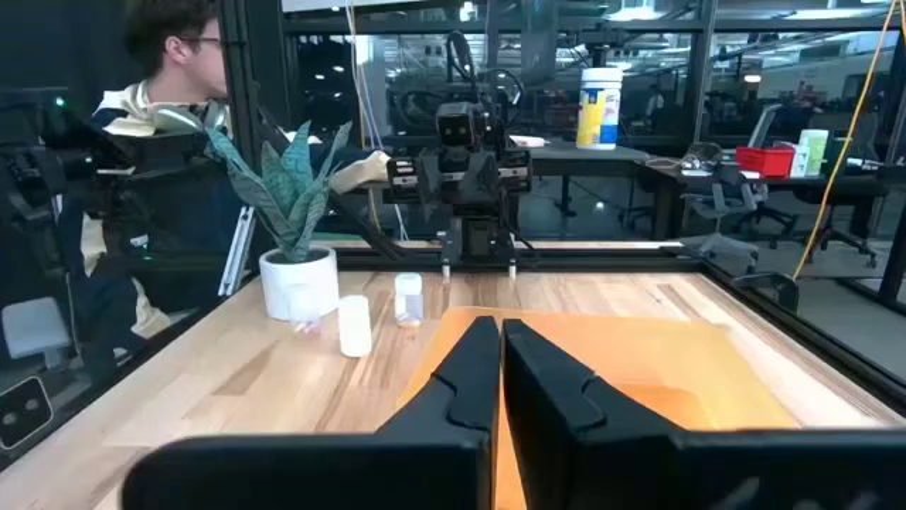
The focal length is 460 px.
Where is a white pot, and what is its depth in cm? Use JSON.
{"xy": [313, 274], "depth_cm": 57.3}
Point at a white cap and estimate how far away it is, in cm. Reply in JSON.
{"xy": [406, 284], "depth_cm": 56.8}
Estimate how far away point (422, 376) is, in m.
0.35
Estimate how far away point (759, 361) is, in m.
0.49
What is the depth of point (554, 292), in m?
0.68
